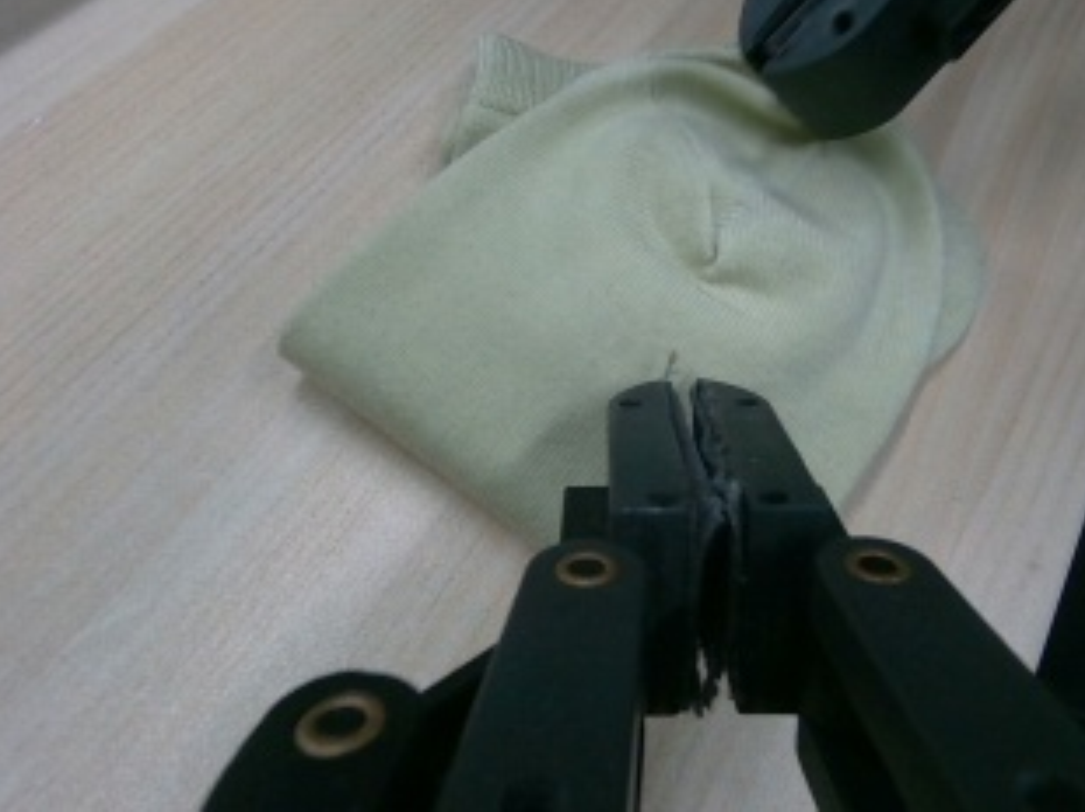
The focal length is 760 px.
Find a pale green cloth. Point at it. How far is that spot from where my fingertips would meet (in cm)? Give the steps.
Where the fingertips would meet: at (687, 442), depth ≈ 11.4 cm
Pale green cloth: at (642, 239), depth ≈ 11.6 cm
Ahead = object depth − fingertip depth = 11.6 − 11.4 = 0.2 cm
Right of the fingertips ≈ -0.7 cm
Down from the fingertips ≈ -3.1 cm
Straight-line distance = √(ahead² + right² + down²) = √(0.2² + (-0.7)² + (-3.1)²) = 3.2 cm
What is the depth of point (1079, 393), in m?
0.141
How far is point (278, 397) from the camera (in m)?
0.119
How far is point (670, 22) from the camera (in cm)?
16.7
